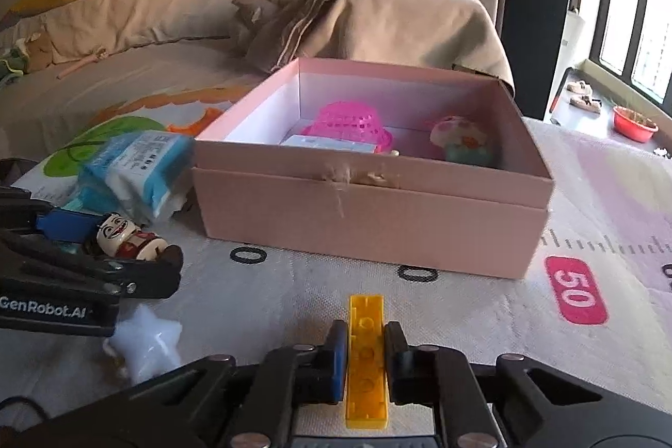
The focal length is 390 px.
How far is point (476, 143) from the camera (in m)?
0.291
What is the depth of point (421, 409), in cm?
15.2
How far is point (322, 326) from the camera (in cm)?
18.7
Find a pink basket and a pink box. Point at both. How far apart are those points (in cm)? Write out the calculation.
Pink basket: pixel (348, 121), depth: about 31.6 cm
Pink box: pixel (417, 209), depth: about 19.4 cm
Offset across the image: about 9.4 cm
Depth offset = 31.6 - 19.4 = 12.2 cm
Distance = sqrt(offset across the image^2 + depth offset^2) = sqrt(9.4^2 + 12.2^2) = 15.4 cm
